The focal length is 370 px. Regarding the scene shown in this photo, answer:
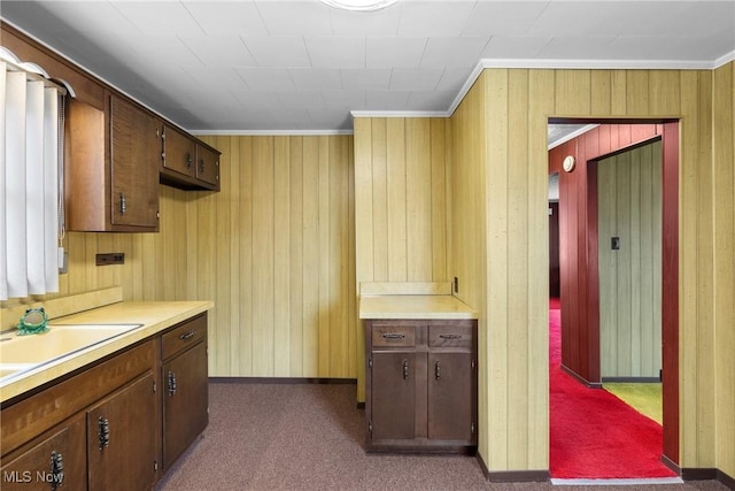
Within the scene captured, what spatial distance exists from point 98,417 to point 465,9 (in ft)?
7.89

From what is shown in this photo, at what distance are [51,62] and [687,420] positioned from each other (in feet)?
12.6

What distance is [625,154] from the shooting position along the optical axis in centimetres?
345

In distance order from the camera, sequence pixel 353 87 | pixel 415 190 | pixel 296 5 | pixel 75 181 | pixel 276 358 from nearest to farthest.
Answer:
pixel 296 5, pixel 75 181, pixel 353 87, pixel 415 190, pixel 276 358

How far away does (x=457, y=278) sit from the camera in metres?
2.85

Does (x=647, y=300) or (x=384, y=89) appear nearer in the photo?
(x=384, y=89)

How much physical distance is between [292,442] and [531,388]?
5.33 feet

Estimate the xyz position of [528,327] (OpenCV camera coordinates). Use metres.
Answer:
(0.94, 0.48, 2.13)

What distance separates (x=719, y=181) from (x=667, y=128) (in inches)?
16.2

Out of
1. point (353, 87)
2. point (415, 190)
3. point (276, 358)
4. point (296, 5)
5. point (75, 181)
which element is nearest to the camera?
point (296, 5)

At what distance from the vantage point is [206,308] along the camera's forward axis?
2479 mm

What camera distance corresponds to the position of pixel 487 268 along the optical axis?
213 centimetres

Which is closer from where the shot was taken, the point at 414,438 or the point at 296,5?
the point at 296,5

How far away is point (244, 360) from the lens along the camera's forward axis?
11.8 feet

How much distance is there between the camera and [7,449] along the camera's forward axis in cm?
116

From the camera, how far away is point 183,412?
2250mm

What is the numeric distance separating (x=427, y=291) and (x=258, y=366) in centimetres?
186

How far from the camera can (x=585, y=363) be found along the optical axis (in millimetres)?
3430

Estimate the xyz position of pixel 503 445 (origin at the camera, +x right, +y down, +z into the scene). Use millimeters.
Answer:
(790, 1160, 2123)

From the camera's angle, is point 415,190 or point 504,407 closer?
point 504,407

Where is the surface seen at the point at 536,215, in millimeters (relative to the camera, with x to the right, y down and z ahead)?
(987, -174, 2131)

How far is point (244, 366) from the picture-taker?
11.8 feet

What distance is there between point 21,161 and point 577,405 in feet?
13.2
